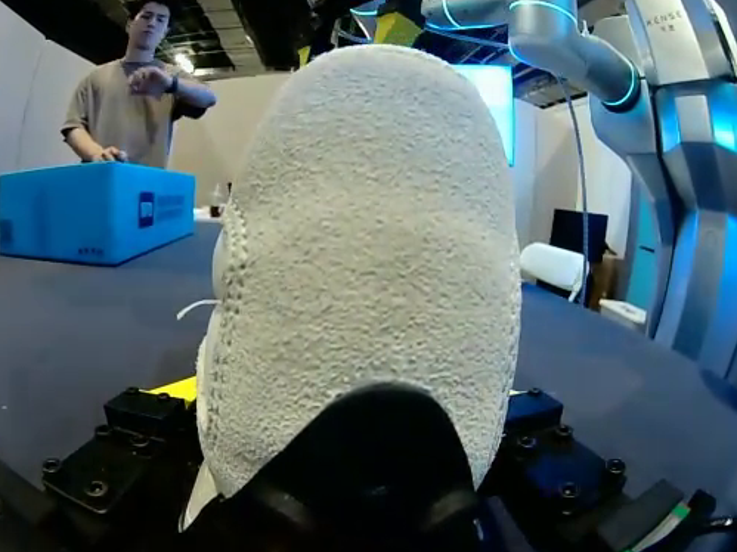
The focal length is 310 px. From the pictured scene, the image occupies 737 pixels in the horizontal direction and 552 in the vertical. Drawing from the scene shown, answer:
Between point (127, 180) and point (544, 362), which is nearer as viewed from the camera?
point (544, 362)

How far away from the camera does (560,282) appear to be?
3.613 feet

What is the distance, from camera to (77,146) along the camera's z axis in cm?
57.7

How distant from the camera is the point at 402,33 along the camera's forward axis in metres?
0.157

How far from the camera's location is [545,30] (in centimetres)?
30.5

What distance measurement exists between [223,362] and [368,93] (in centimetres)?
5.8

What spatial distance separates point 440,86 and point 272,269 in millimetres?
50

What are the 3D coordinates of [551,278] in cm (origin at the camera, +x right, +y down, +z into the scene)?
(77.4, 2.0, 115.6)

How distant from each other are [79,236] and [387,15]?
0.447m

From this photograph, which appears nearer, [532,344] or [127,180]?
[532,344]

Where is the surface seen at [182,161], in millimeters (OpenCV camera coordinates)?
(-1548, -954, 2156)

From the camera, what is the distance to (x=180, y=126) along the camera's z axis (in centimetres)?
209.5

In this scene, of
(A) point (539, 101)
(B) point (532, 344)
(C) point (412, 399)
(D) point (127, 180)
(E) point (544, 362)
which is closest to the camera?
(C) point (412, 399)

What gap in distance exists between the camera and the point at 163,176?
0.438 meters

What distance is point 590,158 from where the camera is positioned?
2.356 m

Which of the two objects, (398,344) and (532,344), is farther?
(532,344)

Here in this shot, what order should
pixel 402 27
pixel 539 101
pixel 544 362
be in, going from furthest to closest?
pixel 539 101 > pixel 544 362 > pixel 402 27

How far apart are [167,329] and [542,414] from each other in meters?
0.233

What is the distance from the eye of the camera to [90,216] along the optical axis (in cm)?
28.5

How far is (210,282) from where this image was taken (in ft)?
1.061

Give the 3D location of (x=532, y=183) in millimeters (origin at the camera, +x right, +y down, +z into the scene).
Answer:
(1400, -745, 2295)

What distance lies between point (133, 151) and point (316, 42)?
887 millimetres

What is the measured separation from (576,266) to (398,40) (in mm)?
1165
